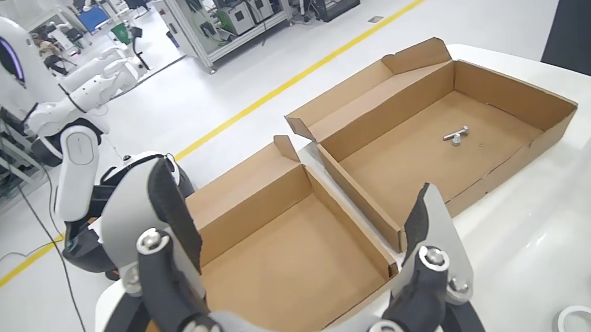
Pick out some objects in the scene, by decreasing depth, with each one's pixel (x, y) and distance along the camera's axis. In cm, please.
brown cardboard box: [417, 115]; 48.9 cm
silver metal bolt: [435, 256]; 8.1 cm
silver metal bolt: [458, 285]; 7.8 cm

